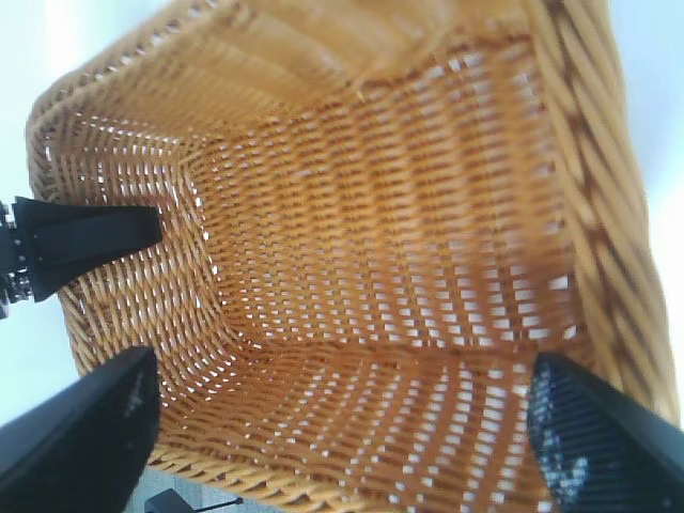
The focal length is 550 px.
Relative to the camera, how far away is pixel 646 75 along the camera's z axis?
216mm

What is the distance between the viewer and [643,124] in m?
0.22

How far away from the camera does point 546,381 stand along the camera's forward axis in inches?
4.50

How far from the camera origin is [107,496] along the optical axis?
3.90 inches

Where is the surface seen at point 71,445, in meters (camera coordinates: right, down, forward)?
(-0.043, 0.030, 0.086)

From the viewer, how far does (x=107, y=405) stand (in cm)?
9.7

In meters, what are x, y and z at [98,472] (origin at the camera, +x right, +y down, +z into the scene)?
(-0.043, 0.039, 0.096)

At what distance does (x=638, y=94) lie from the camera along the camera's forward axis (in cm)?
21.8

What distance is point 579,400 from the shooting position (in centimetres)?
10.1

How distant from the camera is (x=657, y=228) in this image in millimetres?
220

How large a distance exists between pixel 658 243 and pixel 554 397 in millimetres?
140

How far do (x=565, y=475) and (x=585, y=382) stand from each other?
0.02 meters

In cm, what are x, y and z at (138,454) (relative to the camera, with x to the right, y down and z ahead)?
(-4.2, 4.1, 11.2)

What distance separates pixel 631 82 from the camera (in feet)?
0.72
